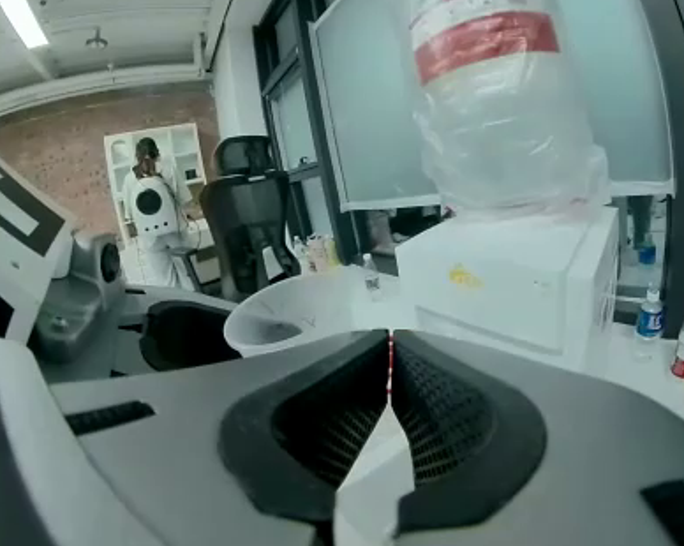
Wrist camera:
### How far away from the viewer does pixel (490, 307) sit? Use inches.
11.9

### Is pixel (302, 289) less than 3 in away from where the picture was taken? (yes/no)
No

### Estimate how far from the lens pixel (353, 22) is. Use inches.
39.5

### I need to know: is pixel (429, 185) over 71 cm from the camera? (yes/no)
Yes

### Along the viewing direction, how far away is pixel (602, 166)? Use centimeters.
21.6

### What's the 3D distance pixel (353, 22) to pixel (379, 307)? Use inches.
57.3

